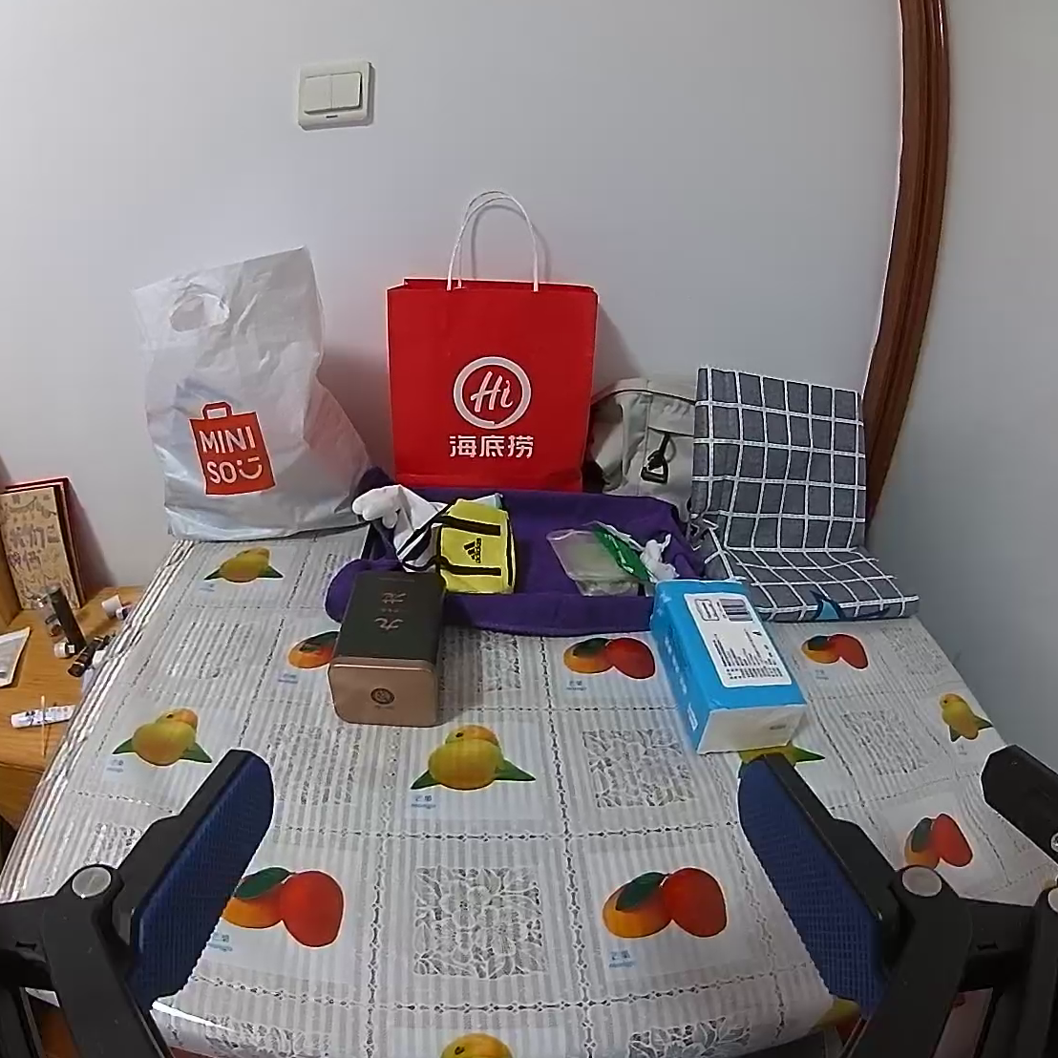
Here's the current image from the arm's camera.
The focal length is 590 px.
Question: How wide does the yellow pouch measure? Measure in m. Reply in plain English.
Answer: The physical width of the yellow pouch comes out to 0.076 m.

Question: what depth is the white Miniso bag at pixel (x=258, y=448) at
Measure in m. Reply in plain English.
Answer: The distance between the lens and the white Miniso bag at pixel (x=258, y=448) is 0.552 m.

